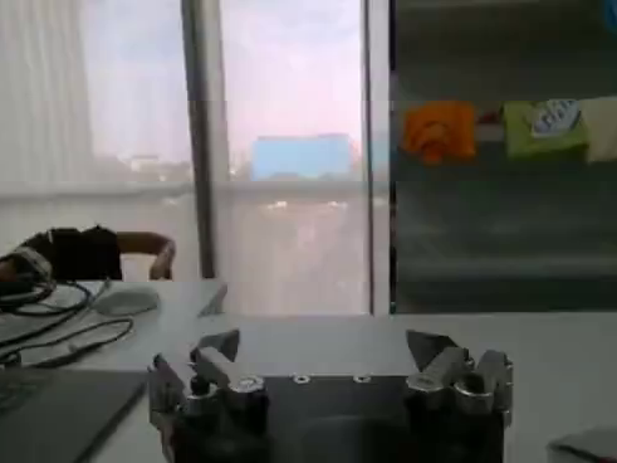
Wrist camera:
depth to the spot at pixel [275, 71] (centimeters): 167
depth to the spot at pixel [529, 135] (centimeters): 107
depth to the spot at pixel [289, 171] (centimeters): 172
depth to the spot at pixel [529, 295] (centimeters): 148
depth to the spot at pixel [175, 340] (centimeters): 55
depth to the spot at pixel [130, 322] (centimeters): 59
